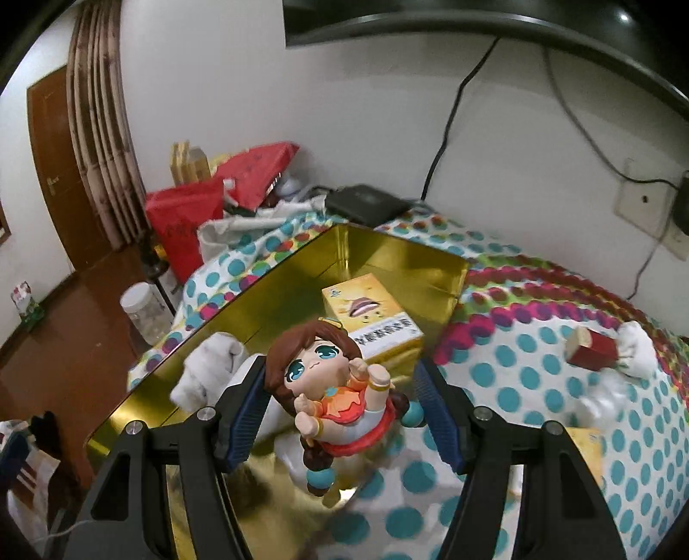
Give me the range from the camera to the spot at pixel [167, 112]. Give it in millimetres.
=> 808mm
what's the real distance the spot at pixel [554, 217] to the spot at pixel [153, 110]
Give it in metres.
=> 1.708m
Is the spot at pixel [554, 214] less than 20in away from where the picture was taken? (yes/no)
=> yes
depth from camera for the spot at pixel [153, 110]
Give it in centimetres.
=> 89.5cm
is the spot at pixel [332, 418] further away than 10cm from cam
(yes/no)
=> no
